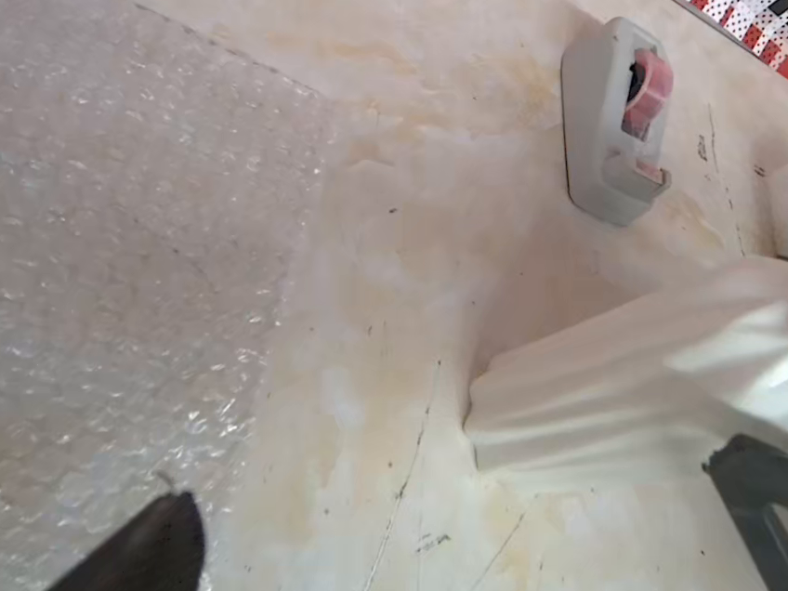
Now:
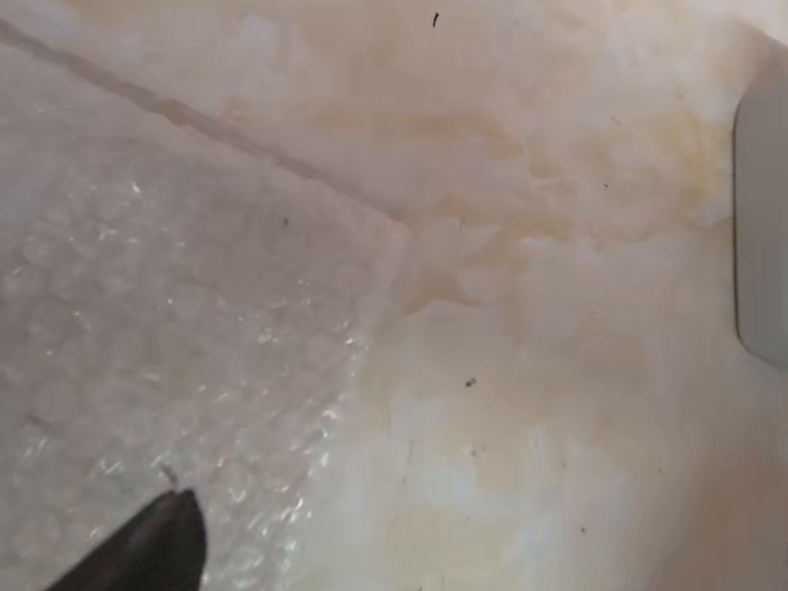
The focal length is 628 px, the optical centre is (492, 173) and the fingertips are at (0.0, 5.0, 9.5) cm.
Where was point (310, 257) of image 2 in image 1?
[279, 124]
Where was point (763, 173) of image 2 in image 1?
[577, 89]
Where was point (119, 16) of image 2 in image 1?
out of view
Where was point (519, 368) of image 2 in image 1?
[423, 204]
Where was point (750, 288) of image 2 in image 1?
[574, 165]
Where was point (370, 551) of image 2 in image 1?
[337, 302]
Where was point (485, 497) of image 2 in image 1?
[408, 278]
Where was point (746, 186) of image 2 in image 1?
[569, 101]
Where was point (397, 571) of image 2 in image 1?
[355, 315]
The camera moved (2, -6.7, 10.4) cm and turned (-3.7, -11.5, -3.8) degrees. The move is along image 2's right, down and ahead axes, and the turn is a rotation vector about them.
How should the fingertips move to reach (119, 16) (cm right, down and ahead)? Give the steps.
Match in image 1: out of view, so can't triangulate
Depth ≈ 18.7 cm
Right of the camera ≈ -11.2 cm
Down from the camera ≈ -4.4 cm
Offset = (right, down, depth) - fingertips = (-11.2, -4.4, 18.7) - (0.0, 5.0, 9.5) = (-11.2, -9.4, 9.2) cm
Between the fingers? no
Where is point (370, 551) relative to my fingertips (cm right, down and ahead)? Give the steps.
Match in image 1: (337, 302)
Lens distortion: small
Corrected for the turn = (337, 302) rotated by (3.7, 11.5, 3.8) degrees = (460, 251)
Disparity in y = 251 - 551 = -300 px
Pixels from centre = 251 - 173 = 78 px
Depth = (focal length · move down - pixels from centre · move ahead) / disparity = (628 · (-6.7) - 78 · 10.4) / (-300) = (-4207.6 - 811.2) / (-300) = -5018.8 / (-300) = 16.7 cm
Right of the camera ≈ -3.3 cm
Down from the camera ≈ 9.4 cm
Offset = (right, down, depth) - fingertips = (-3.3, 9.4, 16.7) - (0.0, 5.0, 9.5) = (-3.3, 4.4, 7.2) cm
Between the fingers? no
